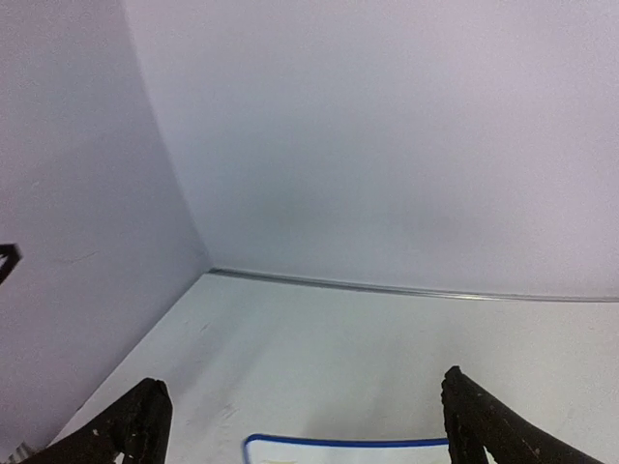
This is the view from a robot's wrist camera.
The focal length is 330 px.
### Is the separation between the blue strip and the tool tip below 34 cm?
Yes

